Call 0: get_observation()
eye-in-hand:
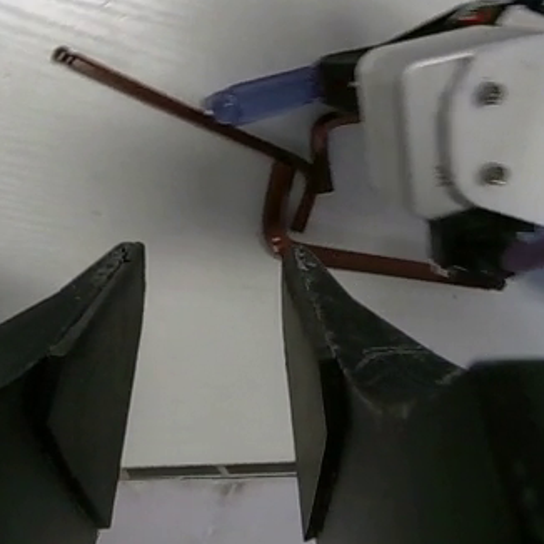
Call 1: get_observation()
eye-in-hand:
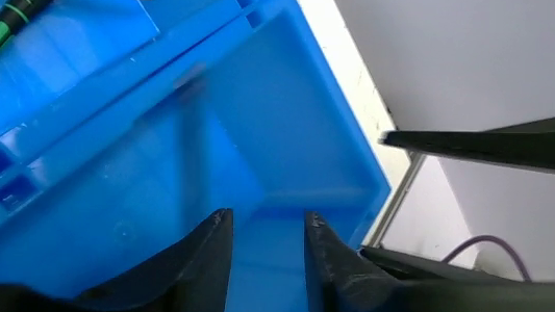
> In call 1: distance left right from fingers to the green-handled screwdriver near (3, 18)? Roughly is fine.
Roughly 14 cm left for the green-handled screwdriver near (3, 18).
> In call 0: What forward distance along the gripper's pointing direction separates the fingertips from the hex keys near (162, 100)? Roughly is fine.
13 cm ahead.
